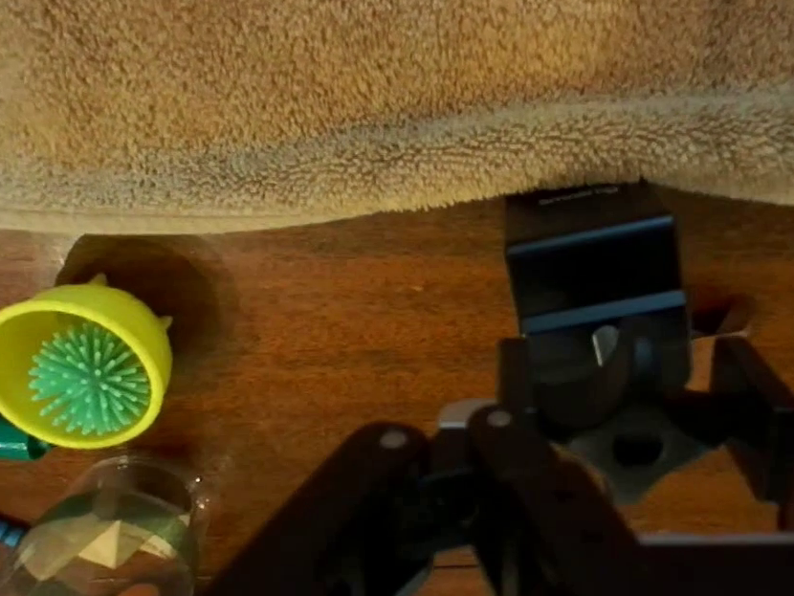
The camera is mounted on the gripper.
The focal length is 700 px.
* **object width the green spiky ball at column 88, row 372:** 3.4 centimetres
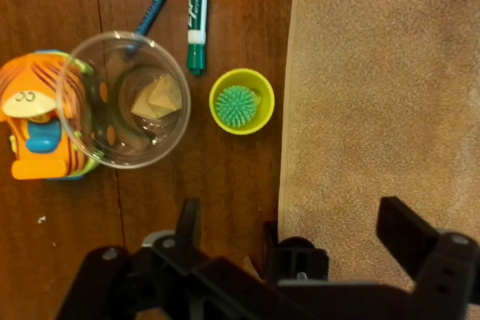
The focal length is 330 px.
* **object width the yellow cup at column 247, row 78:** 5.9 centimetres
